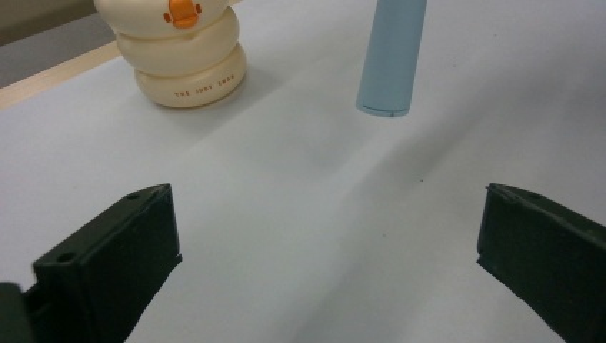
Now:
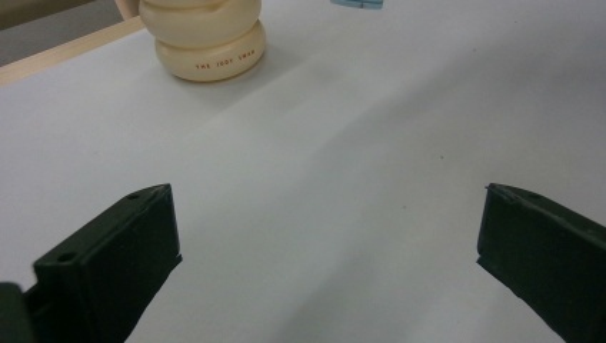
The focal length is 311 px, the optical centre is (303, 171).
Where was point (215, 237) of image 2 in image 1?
[195, 273]
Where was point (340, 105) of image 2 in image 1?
[322, 126]
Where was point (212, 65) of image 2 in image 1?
[191, 92]
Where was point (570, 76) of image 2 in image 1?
[549, 88]
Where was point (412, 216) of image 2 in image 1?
[393, 242]
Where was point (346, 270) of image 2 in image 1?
[327, 303]
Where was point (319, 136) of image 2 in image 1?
[300, 161]
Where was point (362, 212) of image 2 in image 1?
[343, 239]
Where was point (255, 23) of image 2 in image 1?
[234, 47]
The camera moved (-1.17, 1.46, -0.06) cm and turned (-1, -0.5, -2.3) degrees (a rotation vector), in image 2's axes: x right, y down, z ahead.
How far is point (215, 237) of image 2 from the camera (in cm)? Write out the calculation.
Same point in image 1: (195, 273)
Lens distortion: small
Corrected for the turn = (195, 273) rotated by (1, 0.5, 2.3) degrees = (195, 262)
Disparity in y = 262 - 237 = 25 px
Pixels from centre = 262 - 171 = 91 px
Depth = (focal length · move down - pixels from centre · move ahead) / disparity = (311 · 1.46 - 91 · (-0.06)) / 25 = (454.06 - (-5.46)) / 25 = 459.52 / 25 = 18.4 cm
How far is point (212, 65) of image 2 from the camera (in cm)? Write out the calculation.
Same point in image 1: (191, 92)
Lens distortion: small
Corrected for the turn = (191, 92) rotated by (1, 0.5, 2.3) degrees = (197, 82)
Disparity in y = 82 - 65 = 17 px
Pixels from centre = 82 - 171 = -89 px
Depth = (focal length · move down - pixels from centre · move ahead) / disparity = (311 · 1.46 - (-89) · (-0.06)) / 17 = (454.06 - 5.34) / 17 = 448.72 / 17 = 26.4 cm
